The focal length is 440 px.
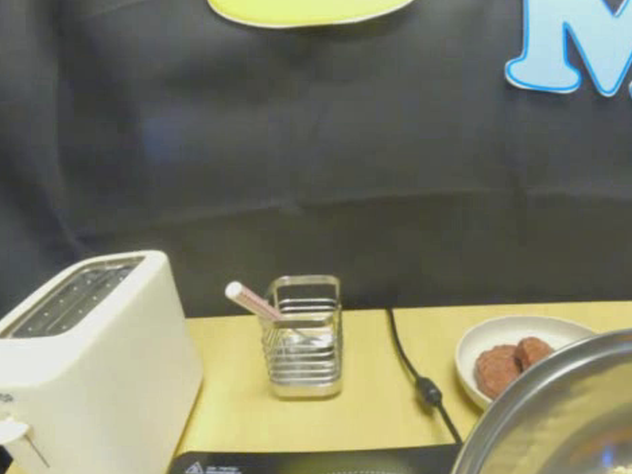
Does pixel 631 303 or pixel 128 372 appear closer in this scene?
pixel 128 372

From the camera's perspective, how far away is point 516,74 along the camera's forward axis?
1.779 ft

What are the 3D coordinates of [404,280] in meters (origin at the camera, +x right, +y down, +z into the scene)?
(0.139, 0.077, 0.661)

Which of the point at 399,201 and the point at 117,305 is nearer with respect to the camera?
the point at 117,305

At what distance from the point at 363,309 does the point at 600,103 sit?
1.792ft

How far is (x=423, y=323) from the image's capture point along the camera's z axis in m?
0.57

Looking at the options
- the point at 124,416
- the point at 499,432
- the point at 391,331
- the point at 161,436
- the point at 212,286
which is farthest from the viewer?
the point at 212,286

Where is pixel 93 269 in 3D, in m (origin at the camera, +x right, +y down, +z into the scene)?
(-0.237, 0.025, 0.415)

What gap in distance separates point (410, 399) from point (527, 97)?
0.50 m

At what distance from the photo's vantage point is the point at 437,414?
1.261ft

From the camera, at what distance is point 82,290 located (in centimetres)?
36.3

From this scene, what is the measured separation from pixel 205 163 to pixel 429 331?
0.40m

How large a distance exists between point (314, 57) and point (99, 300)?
0.42m

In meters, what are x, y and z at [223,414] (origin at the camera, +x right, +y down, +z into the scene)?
(-0.106, 0.205, 0.414)

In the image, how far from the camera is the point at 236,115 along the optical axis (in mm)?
564

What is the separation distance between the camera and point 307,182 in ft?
1.97

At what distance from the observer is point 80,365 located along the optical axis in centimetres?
24.8

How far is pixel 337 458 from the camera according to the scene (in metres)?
0.27

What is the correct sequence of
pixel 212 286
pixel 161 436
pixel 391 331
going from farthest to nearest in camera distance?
pixel 212 286 > pixel 391 331 > pixel 161 436

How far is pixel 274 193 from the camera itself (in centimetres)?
60.5

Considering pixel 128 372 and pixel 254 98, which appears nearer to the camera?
pixel 128 372

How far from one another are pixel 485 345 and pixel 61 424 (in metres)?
0.45

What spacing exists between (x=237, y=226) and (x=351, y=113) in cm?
23.7
